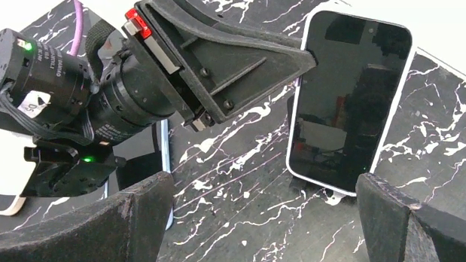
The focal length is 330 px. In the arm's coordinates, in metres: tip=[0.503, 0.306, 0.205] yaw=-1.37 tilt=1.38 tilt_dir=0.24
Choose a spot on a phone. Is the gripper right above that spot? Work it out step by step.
Phone: at (360, 47)
Going straight down, the gripper lands at: (309, 250)
Error right in the image ≈ 0.058 m
Error up in the image ≈ 0.105 m
Image right, in the arm's axes = (cos(yaw), sin(yaw)) = (cos(-1.37), sin(-1.37)) = (0.199, -0.980)
Image up, in the arm's axes = (-sin(yaw), cos(yaw)) = (0.980, 0.199)
Move = error right × image right + error up × image up = 0.058 × (0.199, -0.980) + 0.105 × (0.980, 0.199) = (0.114, -0.036) m
Target = tip + move = (0.503, 0.306) + (0.114, -0.036) = (0.617, 0.270) m
Length of the move = √(0.114² + (-0.036)²) = 0.120 m
Lined up (within 0.02 m)? 0.120 ≥ 0.02, so no
